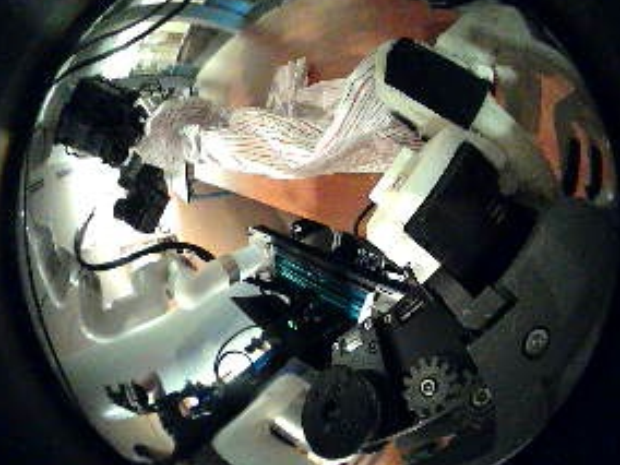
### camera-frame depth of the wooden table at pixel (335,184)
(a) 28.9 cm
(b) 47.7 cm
(a)

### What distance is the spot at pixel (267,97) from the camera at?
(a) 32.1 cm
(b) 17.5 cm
(a)

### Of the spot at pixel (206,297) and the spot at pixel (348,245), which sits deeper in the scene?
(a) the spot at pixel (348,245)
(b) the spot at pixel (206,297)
(a)

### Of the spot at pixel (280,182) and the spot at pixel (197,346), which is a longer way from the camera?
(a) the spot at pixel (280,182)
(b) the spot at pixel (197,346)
(b)

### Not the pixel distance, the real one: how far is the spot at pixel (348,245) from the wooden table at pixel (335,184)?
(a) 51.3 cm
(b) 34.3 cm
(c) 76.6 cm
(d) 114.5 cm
(a)

